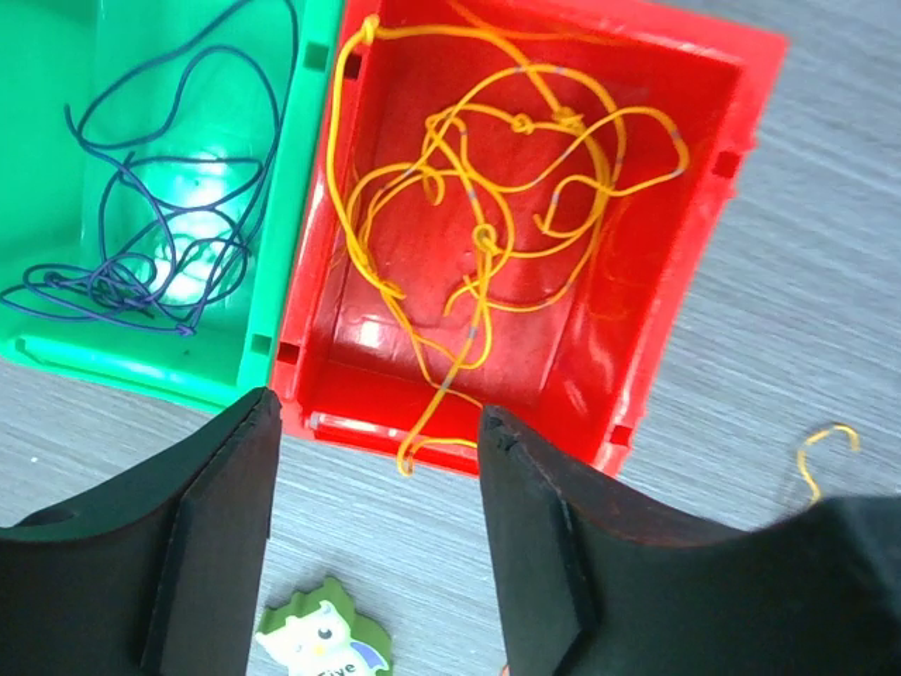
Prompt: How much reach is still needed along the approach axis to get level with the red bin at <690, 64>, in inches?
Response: 3.4

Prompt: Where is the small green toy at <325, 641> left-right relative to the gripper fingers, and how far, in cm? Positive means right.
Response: -3.0

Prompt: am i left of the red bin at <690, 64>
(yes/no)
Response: yes

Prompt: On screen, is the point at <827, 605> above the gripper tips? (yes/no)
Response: no

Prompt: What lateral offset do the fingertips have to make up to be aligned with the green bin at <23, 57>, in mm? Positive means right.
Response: -122

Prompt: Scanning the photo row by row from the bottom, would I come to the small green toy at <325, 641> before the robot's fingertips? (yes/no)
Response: yes

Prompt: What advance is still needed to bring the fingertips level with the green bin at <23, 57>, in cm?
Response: 12.5

